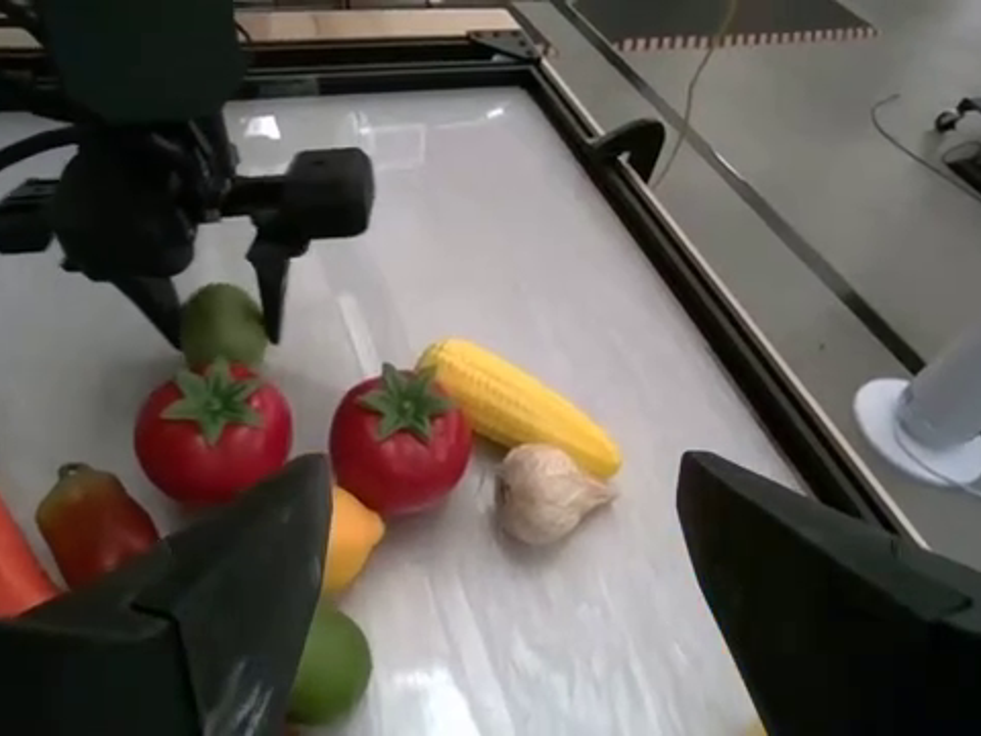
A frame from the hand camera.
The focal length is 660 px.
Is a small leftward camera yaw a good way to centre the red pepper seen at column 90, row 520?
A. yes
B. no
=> A.
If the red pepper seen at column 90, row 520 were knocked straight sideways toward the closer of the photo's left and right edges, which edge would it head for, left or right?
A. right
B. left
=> B.
